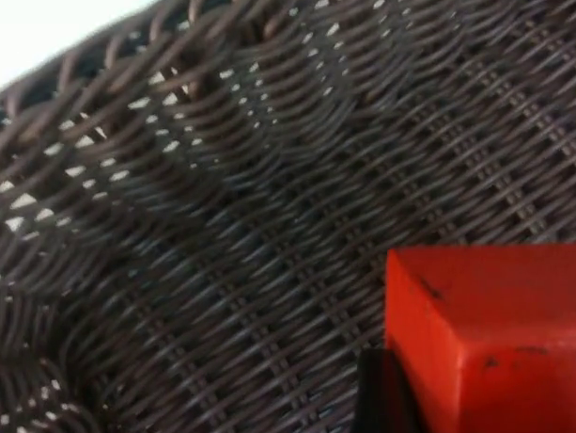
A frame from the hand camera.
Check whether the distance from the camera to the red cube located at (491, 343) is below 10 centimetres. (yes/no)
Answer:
Yes
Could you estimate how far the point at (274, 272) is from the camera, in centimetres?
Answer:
About 17.4 centimetres
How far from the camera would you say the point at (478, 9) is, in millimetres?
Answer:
About 183 millimetres
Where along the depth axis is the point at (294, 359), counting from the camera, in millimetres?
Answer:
About 167 millimetres
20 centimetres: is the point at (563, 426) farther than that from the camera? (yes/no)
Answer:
No
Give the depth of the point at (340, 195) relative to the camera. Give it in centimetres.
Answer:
About 17.9 centimetres
